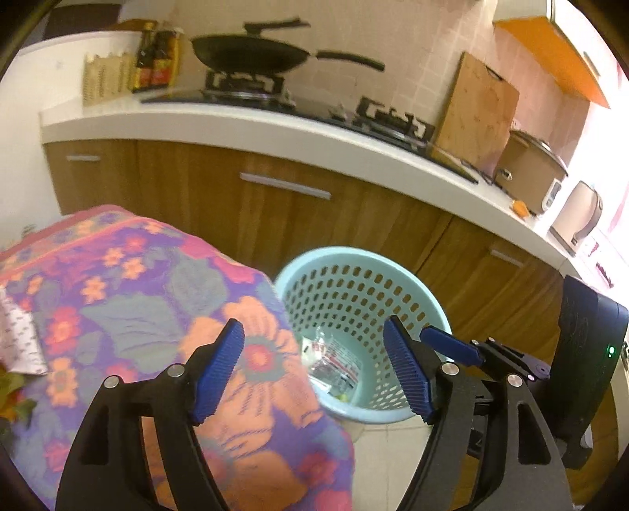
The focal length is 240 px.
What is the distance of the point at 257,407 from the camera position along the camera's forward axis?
0.14 meters

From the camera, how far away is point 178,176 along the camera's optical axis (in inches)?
14.25

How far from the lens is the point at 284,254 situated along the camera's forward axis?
0.47 meters

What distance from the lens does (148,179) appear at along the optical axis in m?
0.36

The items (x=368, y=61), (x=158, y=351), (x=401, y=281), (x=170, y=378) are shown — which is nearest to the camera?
(x=170, y=378)

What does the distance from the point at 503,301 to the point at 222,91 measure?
931 mm

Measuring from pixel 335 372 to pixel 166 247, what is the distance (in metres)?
0.38

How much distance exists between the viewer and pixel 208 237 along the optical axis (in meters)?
0.45

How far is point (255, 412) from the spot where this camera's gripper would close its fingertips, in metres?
0.08

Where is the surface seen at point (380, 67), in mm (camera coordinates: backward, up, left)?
(-437, 473, -163)

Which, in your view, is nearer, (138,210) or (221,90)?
(138,210)

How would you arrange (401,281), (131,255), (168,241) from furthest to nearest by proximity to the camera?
(401,281) → (168,241) → (131,255)

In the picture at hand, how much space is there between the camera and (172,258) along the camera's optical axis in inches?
8.36

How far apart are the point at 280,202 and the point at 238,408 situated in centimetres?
32.4

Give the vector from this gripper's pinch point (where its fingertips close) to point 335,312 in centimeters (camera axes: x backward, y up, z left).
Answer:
(-34.3, -7.0, -4.1)

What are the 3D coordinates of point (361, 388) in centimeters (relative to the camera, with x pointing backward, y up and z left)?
(-43.9, -26.2, -9.5)

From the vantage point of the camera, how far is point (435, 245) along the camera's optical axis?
430mm

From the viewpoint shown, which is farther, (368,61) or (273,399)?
(368,61)

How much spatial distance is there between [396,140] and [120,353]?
1.757 feet

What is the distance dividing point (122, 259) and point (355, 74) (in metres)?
0.88

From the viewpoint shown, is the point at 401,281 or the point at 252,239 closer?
the point at 401,281

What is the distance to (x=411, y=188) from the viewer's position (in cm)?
34.3

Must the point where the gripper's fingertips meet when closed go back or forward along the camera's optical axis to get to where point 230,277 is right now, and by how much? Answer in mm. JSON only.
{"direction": "forward", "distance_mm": 87}

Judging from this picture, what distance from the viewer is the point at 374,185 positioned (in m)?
0.36

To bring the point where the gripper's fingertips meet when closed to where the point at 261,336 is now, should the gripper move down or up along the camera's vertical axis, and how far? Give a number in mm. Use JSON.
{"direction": "down", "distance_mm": 26}

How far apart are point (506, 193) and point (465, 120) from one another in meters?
0.34

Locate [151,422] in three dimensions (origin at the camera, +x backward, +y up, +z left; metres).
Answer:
(-0.108, -0.111, 0.111)
